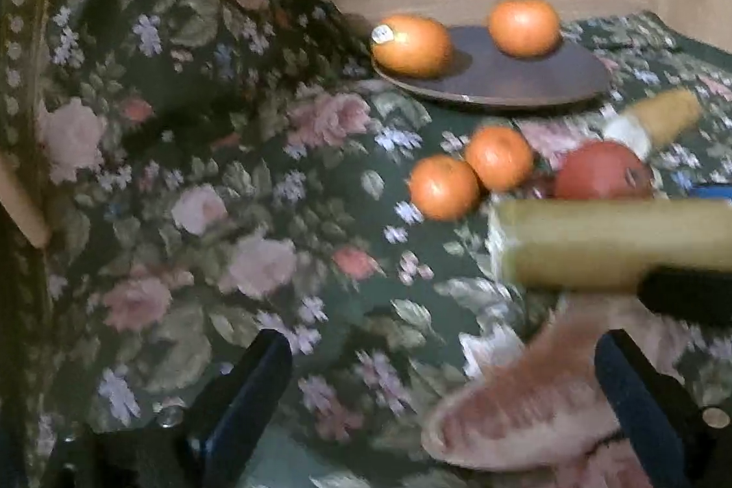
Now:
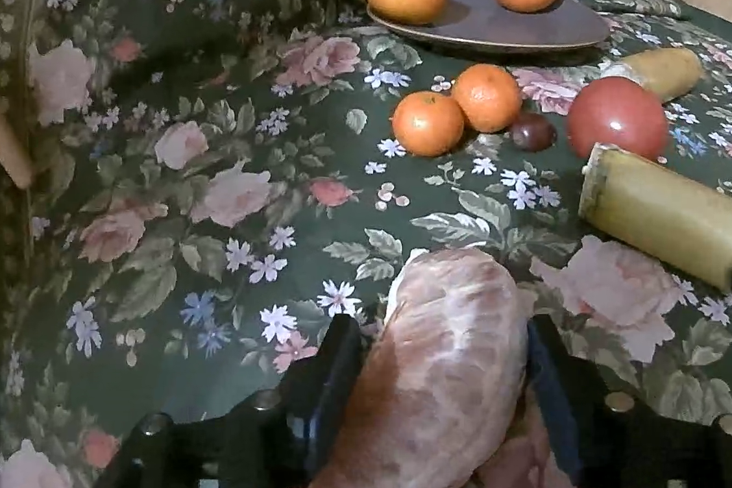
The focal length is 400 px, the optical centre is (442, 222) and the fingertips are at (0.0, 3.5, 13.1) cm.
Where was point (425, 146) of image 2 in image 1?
[443, 212]
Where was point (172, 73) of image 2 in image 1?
[182, 131]
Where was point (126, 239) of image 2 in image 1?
[154, 307]
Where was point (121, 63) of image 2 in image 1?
[131, 123]
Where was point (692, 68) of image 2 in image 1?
[692, 109]
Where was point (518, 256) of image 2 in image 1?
[537, 318]
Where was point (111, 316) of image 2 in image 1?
[146, 385]
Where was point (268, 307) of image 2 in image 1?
[304, 376]
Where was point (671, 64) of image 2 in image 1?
[673, 108]
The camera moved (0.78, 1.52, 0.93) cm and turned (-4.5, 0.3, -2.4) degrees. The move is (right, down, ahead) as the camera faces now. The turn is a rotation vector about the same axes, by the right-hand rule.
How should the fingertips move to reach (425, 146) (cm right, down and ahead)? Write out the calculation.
Same point in image 1: (443, 212)
Lens distortion: small
With the camera's turn undone = (443, 212) rotated by (4.5, -0.3, 2.4) degrees = (442, 180)
Parallax in y = 180 - 146 = 34 px
Pixels from centre = 180 - 222 = -42 px
Depth = (focal length × move down - pixels from centre × move ahead) / parallax = (400 × 1.52 - (-42) × 0.93) / 34 = (608 - (-39.06)) / 34 = 647.06 / 34 = 19.0 cm
Right of the camera = (x - centre x) × depth / focal length = (425 - 442) × 19.0 / 400 = -0.8 cm
Down from the camera = (y - centre y) × depth / focal length = (146 - 222) × 19.0 / 400 = -3.6 cm
From the fingertips = (right, down, depth) - fingertips = (-0.8, -3.6, 19.0) - (0.0, 3.5, 13.1) = (-0.8, -7.1, 5.9) cm
Would closing now pinch that exact spot? no
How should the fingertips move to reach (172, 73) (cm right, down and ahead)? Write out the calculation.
Same point in image 1: (182, 131)
Lens distortion: too large to triangulate
Estimated depth ≈ 22.3 cm
Right of the camera ≈ -19.4 cm
Down from the camera ≈ -10.7 cm
From the fingertips = (right, down, depth) - fingertips = (-19.4, -10.7, 22.3) - (0.0, 3.5, 13.1) = (-19.4, -14.2, 9.2) cm
Would closing now pinch that exact spot? no
